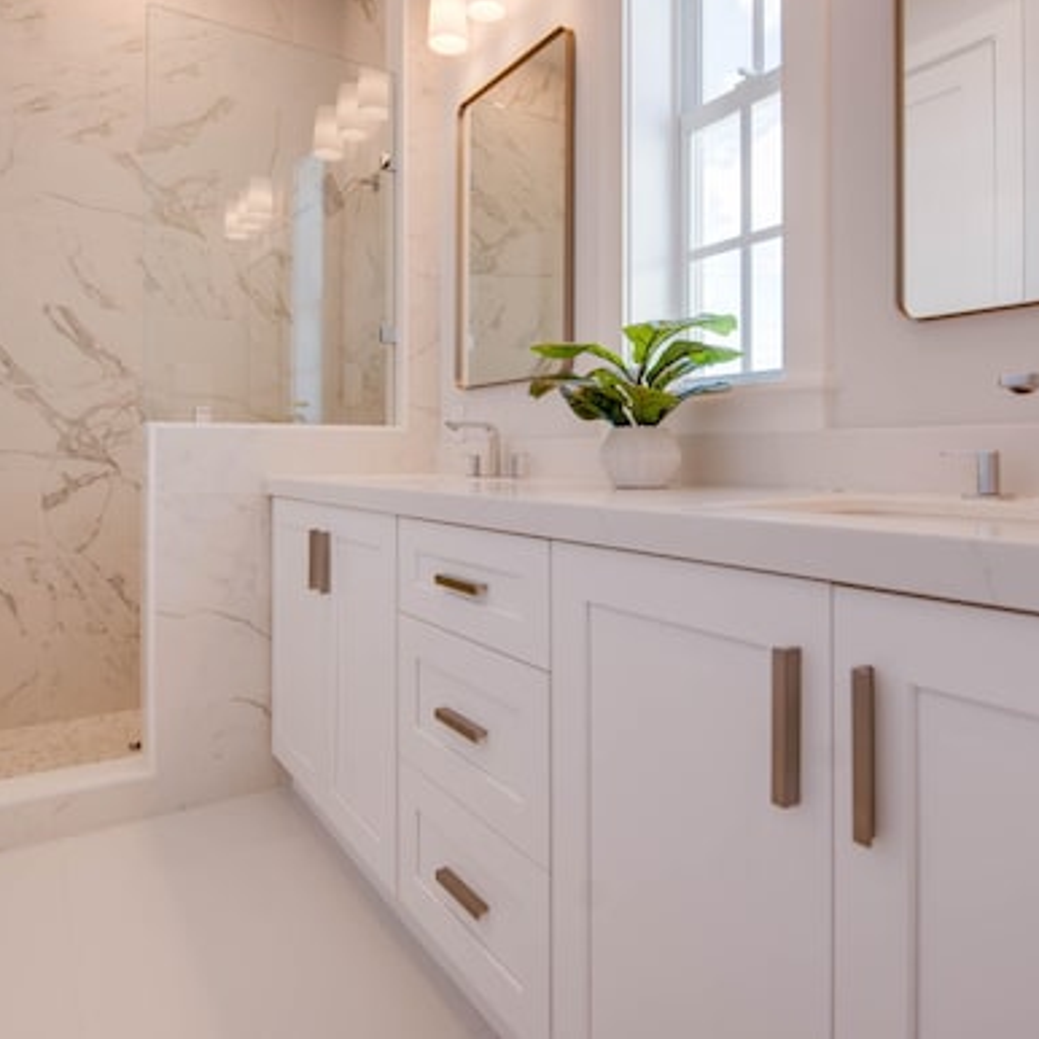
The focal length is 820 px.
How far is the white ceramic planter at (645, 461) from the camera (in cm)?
146.3
